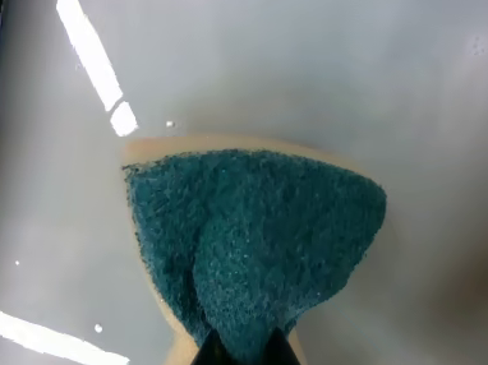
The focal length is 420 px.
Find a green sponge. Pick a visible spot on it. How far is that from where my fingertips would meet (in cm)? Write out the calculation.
Where the fingertips would meet: at (244, 350), depth ~ 9.5 cm
Green sponge: at (257, 220), depth ~ 9.6 cm
Forward = object depth - fingertip depth = 9.6 - 9.5 = 0.1 cm
Right of the fingertips ~ 0.3 cm
Down from the fingertips ~ -3.0 cm
Total distance = sqrt(forward**2 + right**2 + down**2) = sqrt(0.1**2 + 0.3**2 + (-3.0)**2) = 3.0 cm
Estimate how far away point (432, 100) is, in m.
0.115
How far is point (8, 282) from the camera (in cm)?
12.4
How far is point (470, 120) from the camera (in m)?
0.115
